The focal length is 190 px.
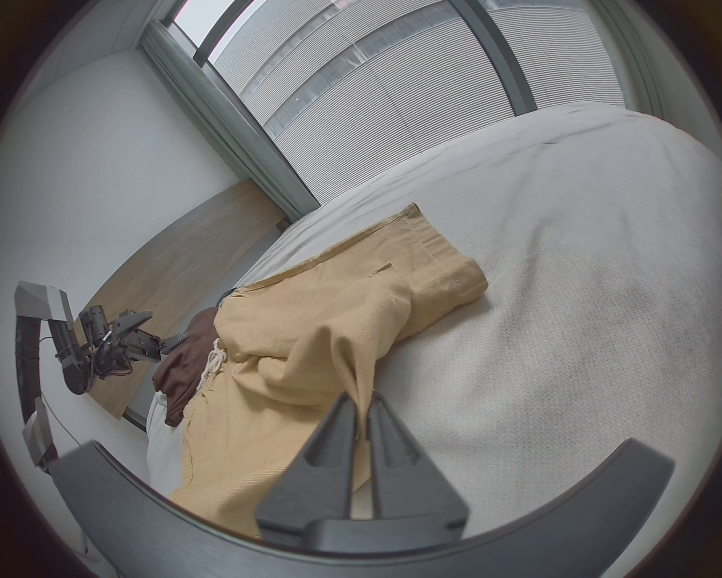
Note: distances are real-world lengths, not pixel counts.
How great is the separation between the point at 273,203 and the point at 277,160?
0.316 m

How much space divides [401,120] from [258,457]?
48.18 inches

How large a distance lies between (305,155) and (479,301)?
1348 millimetres

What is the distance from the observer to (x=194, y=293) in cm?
77.2

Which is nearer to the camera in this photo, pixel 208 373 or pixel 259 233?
pixel 208 373

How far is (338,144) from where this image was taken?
3.150ft

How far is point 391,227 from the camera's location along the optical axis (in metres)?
0.294

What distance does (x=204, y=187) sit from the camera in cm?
94.4

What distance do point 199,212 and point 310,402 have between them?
124.9 cm

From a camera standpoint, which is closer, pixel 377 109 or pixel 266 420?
pixel 266 420

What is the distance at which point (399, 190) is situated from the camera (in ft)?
1.525

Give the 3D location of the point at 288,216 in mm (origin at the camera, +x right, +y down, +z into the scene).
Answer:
(-530, -545, 1348)

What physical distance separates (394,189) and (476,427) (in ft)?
1.783

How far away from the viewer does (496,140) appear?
37.9 centimetres

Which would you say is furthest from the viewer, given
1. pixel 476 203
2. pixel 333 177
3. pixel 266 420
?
pixel 333 177

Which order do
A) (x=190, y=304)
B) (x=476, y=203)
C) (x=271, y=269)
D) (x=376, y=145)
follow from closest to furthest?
(x=476, y=203), (x=271, y=269), (x=190, y=304), (x=376, y=145)

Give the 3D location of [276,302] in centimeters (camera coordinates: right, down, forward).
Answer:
(-13.6, 2.1, 30.0)

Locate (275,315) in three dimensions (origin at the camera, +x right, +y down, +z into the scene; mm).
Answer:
(-107, 32, 234)

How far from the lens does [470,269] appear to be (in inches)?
5.06

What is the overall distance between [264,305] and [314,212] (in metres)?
1.037

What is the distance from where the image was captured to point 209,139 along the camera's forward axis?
0.951 m

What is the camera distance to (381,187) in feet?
2.027

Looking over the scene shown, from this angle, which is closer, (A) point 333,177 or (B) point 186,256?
(B) point 186,256
